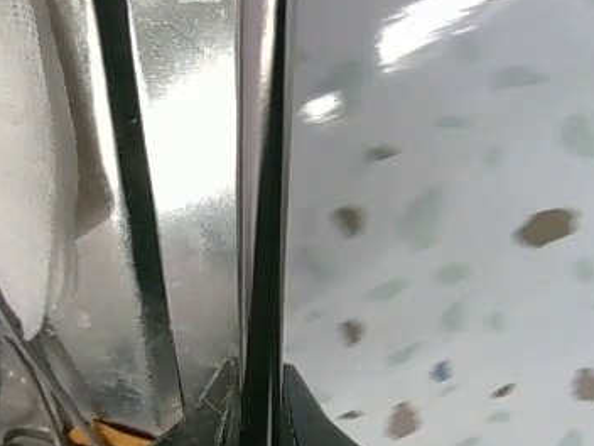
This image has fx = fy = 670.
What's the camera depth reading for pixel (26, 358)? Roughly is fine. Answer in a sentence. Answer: It's roughly 18 centimeters from the lens.
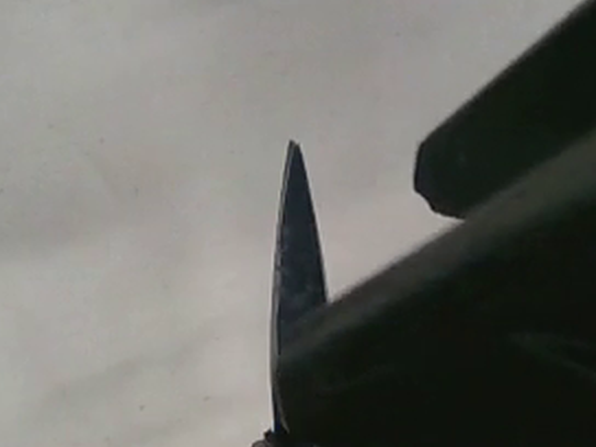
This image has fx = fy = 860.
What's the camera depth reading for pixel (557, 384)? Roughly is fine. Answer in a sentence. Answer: It's roughly 7 centimeters from the lens.
